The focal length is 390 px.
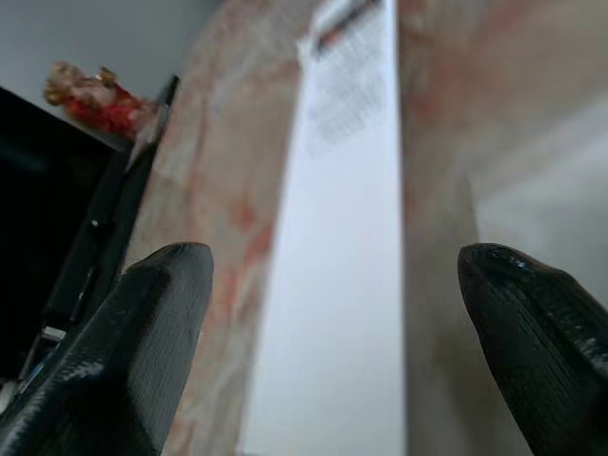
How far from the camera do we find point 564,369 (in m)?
0.06

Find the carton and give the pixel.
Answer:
(346, 217)

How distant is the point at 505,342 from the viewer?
7.8 cm

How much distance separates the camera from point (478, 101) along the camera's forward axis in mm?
168

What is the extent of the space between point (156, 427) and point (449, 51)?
0.21 m

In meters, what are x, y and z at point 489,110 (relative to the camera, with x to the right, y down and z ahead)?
(0.078, -0.050, 0.161)

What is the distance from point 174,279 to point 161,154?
552 millimetres

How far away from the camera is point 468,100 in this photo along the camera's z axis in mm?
172

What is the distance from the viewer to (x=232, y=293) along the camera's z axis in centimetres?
25.0

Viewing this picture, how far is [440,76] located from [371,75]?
0.135 feet

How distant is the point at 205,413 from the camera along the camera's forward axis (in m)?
0.22

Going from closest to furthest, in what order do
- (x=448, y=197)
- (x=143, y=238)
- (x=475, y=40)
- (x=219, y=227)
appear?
(x=448, y=197) → (x=475, y=40) → (x=219, y=227) → (x=143, y=238)

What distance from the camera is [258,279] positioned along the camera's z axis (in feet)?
0.77

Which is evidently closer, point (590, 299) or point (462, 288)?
point (590, 299)

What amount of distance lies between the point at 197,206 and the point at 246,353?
0.19m

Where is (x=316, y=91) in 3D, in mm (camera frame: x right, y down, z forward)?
(7, -76, 213)

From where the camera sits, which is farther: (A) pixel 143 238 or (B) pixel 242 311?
(A) pixel 143 238

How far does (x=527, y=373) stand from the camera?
7.1 cm
